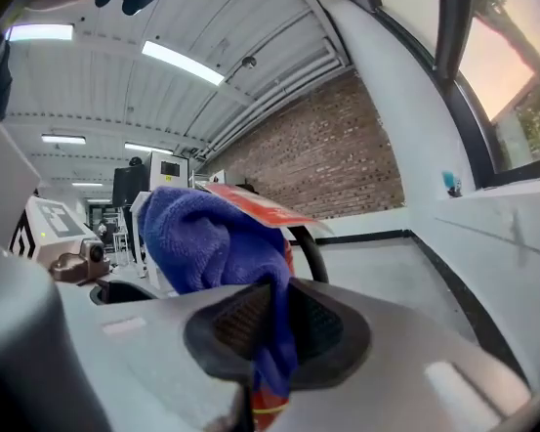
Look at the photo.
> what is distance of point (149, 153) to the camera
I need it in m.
1.175 metres
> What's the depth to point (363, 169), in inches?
63.7 inches
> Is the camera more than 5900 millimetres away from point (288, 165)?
no
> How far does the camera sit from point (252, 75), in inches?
75.4 inches
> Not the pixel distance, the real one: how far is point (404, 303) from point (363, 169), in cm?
168.0 centimetres
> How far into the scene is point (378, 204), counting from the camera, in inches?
60.7 inches
